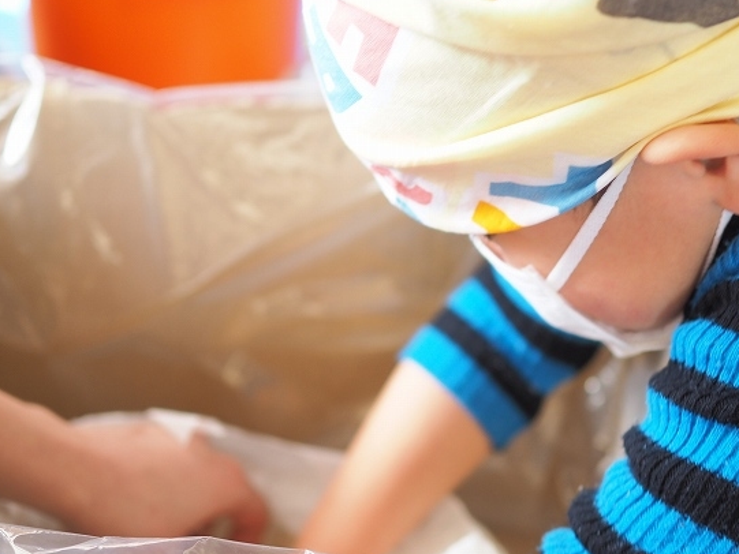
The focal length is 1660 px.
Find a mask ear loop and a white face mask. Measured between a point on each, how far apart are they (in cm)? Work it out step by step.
Mask ear loop: pixel (588, 232), depth ≈ 61.3 cm
White face mask: pixel (562, 273), depth ≈ 63.5 cm
Offset across the image ≈ 1.7 cm
Depth offset = 63.5 - 61.3 = 2.2 cm
Distance = √(offset across the image² + depth offset²) = √(1.7² + 2.2²) = 2.8 cm
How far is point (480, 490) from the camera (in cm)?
91.0
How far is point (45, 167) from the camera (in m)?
0.813
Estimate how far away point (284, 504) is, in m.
0.818
